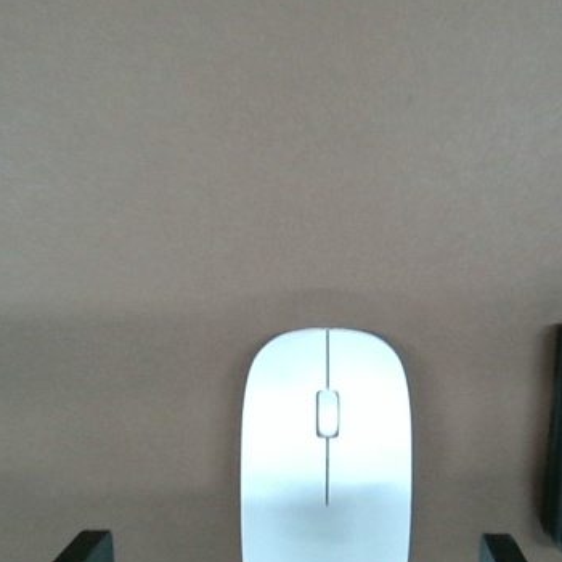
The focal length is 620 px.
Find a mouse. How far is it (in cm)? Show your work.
Location: (325, 403)
Edge pixels: (241, 480), (411, 480)
Size in the image = 411 - 241 = 170 px
Real size ≈ 5.5 cm
Distance from the camera = focal length * real size / size in the image = 620 * 5.5 / 170 = 20.1 cm
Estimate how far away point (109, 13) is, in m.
0.205
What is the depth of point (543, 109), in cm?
21.4
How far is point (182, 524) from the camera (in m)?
0.229
